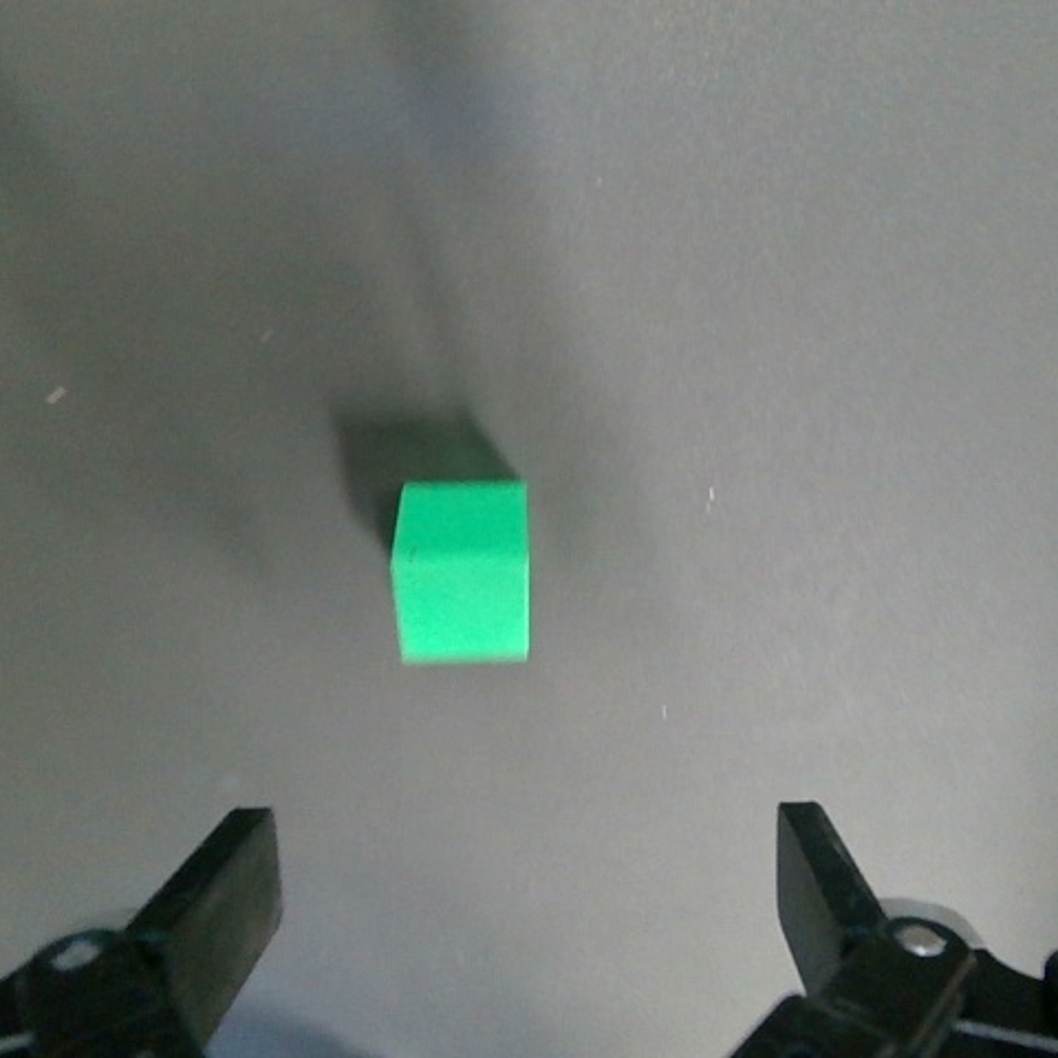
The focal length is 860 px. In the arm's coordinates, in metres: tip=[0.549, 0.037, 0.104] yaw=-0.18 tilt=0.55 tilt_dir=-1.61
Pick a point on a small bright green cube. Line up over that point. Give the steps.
Small bright green cube: at (461, 530)
Going straight down, the gripper lands at: (518, 602)
Error right in the picture ≈ -0.014 m
Error up in the picture ≈ 0.016 m
Picture right, in the arm's axes = (cos(yaw), sin(yaw)) = (cos(-0.18), sin(-0.18)) = (0.984, -0.179)
Picture up, in the arm's axes = (-sin(yaw), cos(yaw)) = (0.179, 0.984)
Move = error right × picture right + error up × picture up = -0.014 × (0.984, -0.179) + 0.016 × (0.179, 0.984) = (-0.011, 0.018) m
Goal = tip + move = (0.549, 0.037) + (-0.011, 0.018) = (0.538, 0.055) m
Length of the move = √((-0.011)² + 0.018²) = 0.021 m
Lined up to begin with (within 0.02 m)? 0.021 ≥ 0.02, so no
